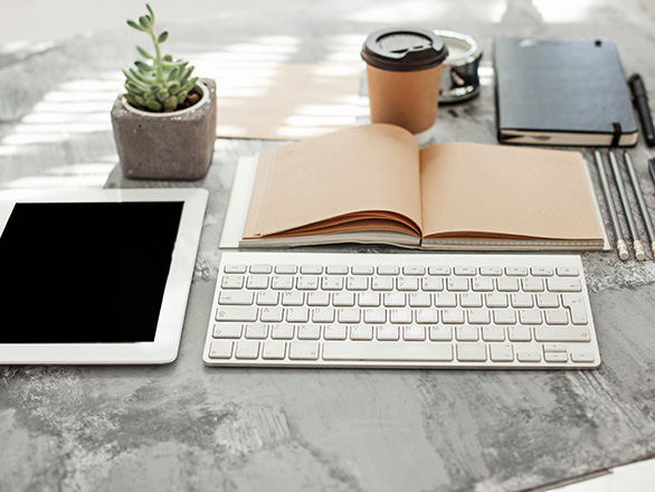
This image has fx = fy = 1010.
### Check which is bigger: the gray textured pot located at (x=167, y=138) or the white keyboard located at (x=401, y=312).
the white keyboard

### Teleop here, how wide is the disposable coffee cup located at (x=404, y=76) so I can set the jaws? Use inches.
approx. 3.7 inches

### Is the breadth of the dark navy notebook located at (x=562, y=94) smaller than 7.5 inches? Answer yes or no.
yes

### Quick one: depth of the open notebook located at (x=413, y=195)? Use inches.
approx. 34.4 inches

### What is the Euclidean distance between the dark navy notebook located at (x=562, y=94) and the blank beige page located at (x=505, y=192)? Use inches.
approx. 6.7 inches

